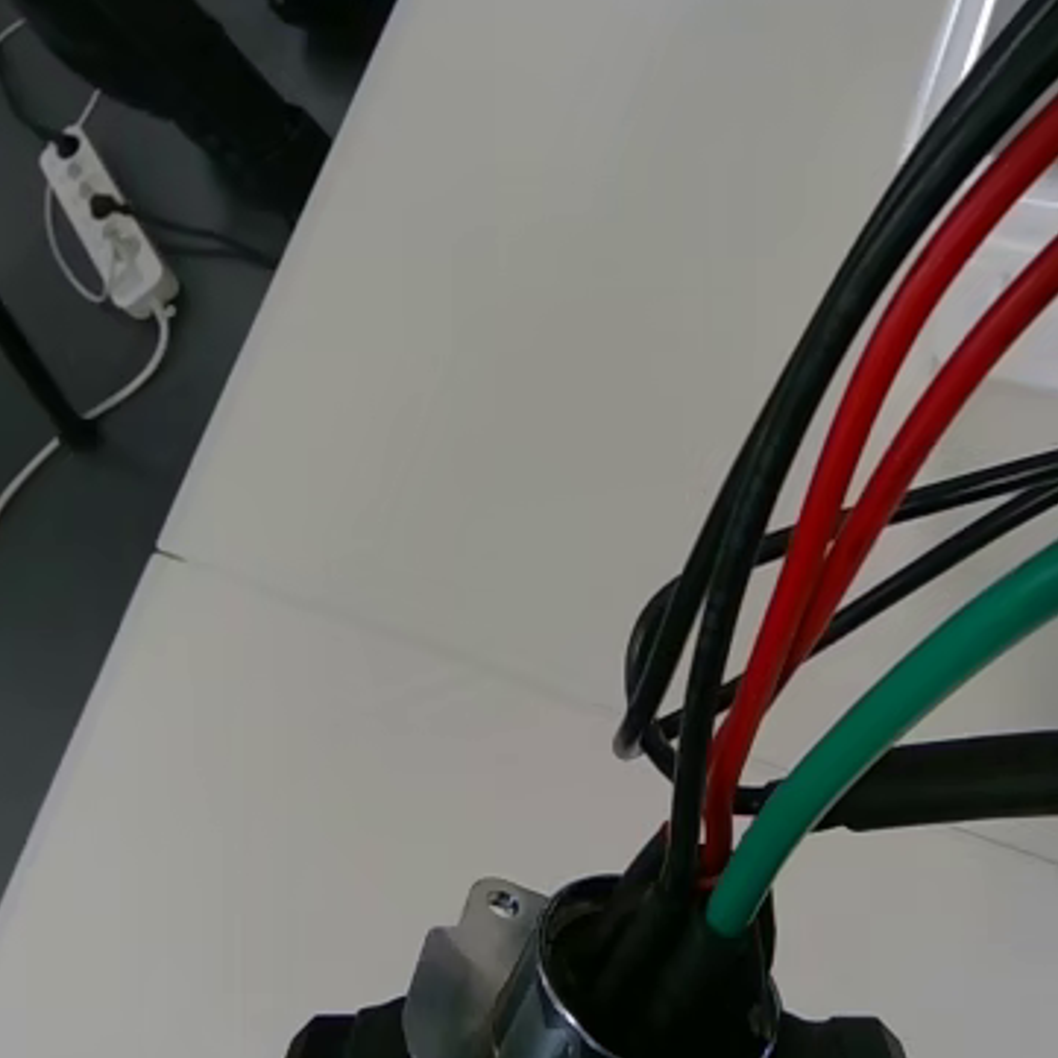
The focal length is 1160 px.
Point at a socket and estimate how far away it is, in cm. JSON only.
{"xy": [130, 268], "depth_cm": 129.6}
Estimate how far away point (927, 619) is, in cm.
34.6
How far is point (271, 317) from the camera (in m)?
0.452
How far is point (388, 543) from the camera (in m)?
0.407
